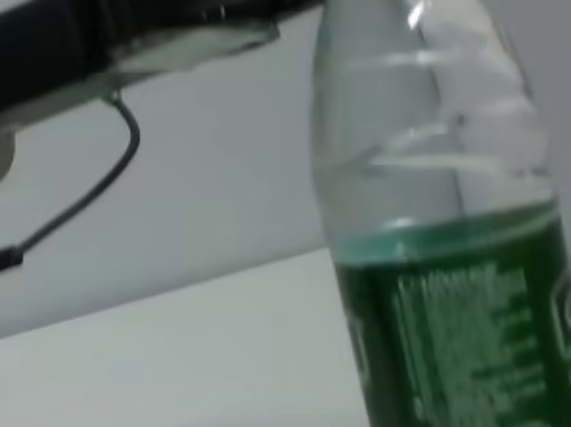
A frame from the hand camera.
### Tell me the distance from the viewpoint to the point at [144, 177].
80.2 centimeters

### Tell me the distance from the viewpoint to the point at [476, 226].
29.1 centimeters

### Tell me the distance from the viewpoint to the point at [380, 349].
30.6 centimeters

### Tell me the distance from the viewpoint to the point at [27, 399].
63.1 centimeters

